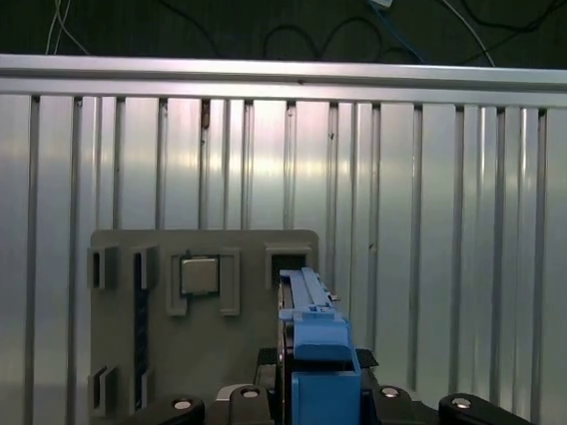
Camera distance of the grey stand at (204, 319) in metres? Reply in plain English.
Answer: About 0.359 m.
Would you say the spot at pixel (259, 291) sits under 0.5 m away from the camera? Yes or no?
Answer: Yes.
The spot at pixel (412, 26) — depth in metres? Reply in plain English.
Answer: Looks like 1.206 m.
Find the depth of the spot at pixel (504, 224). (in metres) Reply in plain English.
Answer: Somewhere near 0.369 m.
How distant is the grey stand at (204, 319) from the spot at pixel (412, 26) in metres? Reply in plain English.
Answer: I'd say 1.177 m.
